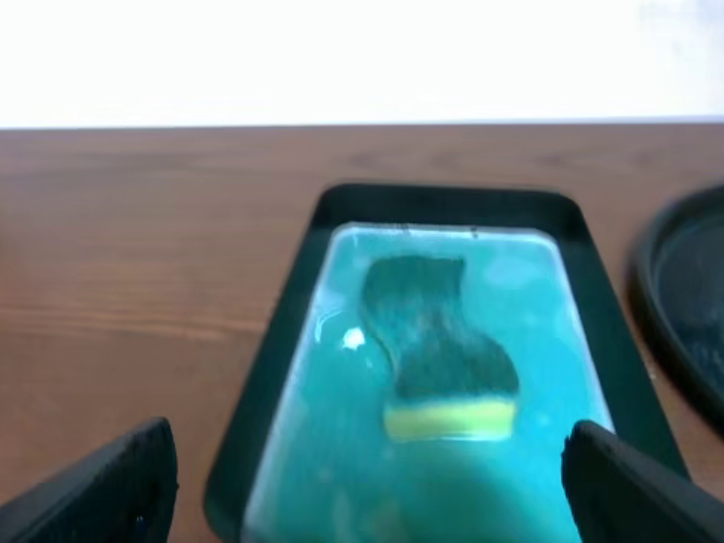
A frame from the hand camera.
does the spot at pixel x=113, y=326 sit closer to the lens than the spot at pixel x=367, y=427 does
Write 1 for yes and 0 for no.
0
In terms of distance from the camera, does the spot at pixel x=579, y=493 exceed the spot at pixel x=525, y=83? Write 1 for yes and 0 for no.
0
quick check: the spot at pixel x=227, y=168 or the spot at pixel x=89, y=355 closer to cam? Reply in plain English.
It's the spot at pixel x=89, y=355.
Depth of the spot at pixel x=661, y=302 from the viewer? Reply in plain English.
Its depth is about 12.3in.
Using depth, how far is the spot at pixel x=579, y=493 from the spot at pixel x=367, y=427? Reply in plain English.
approx 6.6in
